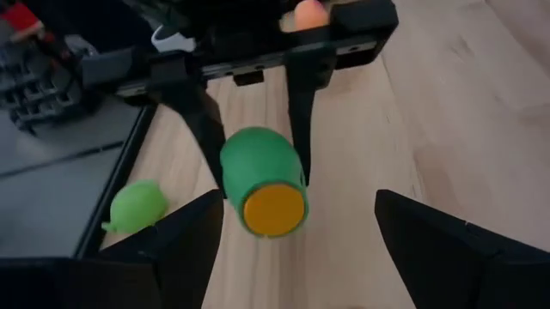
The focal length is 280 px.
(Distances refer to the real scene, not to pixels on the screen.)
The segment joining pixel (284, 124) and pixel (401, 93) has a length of 14.3 cm.
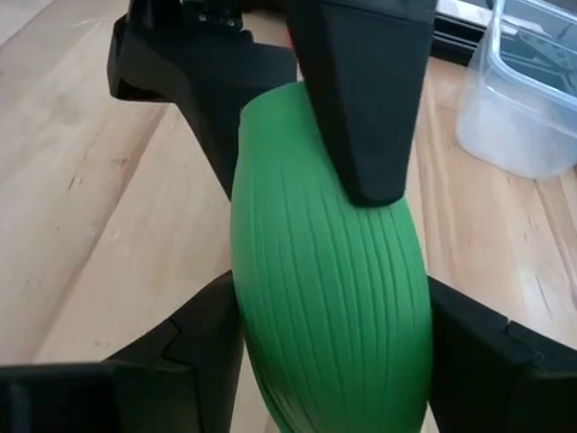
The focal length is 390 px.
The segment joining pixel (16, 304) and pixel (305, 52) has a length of 20.0 cm.
